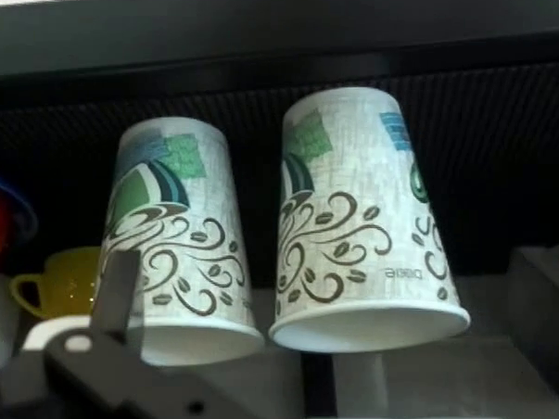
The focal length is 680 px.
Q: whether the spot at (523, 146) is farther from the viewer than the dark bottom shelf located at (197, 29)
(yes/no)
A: yes
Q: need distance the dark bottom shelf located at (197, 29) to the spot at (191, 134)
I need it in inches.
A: 2.1 inches
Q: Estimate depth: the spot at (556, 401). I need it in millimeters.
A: 561 millimeters
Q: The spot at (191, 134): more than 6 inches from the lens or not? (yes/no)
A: yes
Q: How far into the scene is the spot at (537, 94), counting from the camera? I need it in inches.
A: 13.8 inches
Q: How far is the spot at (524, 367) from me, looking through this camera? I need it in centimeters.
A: 57.2 centimeters
